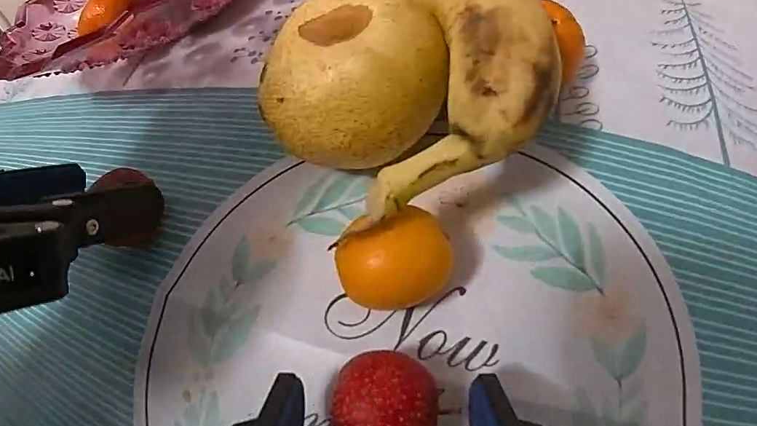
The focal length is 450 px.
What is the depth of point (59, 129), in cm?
23.4
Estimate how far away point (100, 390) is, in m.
0.153
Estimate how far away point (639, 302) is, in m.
0.133
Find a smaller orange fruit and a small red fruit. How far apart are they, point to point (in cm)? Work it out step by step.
Smaller orange fruit: pixel (394, 264), depth ~ 12.3 cm
Small red fruit: pixel (382, 409), depth ~ 10.3 cm
Difference in the image plane ~ 3.5 cm
Depth difference = 12.3 - 10.3 = 2.0 cm
Total distance = sqrt(difference in the image plane**2 + depth difference**2) = sqrt(3.5**2 + 2.0**2) = 4.0 cm
